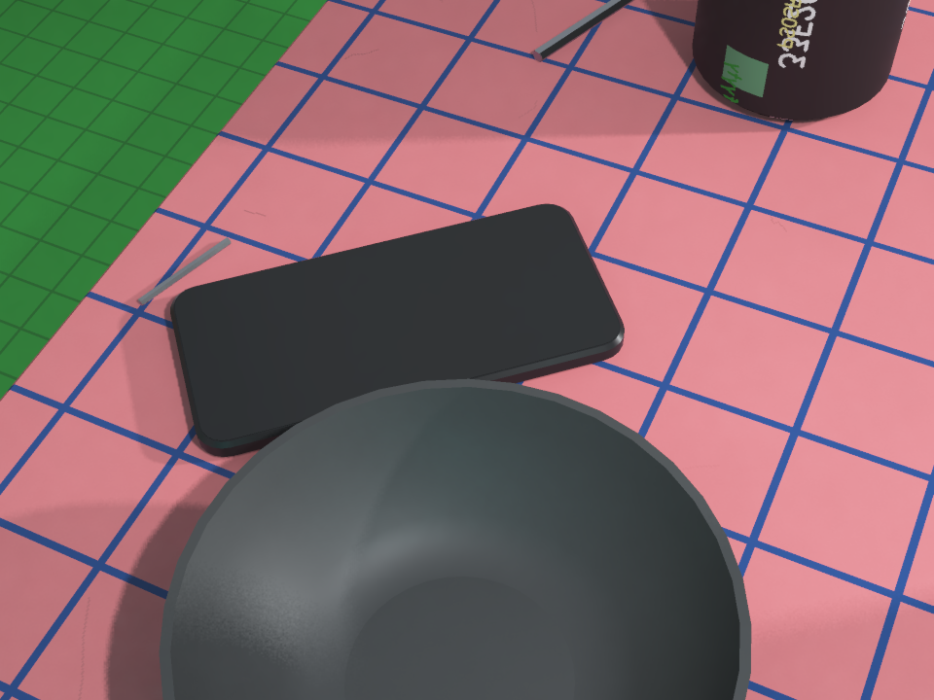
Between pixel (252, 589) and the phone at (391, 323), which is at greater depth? phone at (391, 323)
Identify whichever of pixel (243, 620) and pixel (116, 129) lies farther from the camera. pixel (116, 129)
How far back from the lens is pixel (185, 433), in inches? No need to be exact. 18
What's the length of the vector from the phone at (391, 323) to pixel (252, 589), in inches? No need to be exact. 5
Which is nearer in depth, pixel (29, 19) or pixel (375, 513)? pixel (375, 513)
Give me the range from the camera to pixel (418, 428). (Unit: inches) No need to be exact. 16
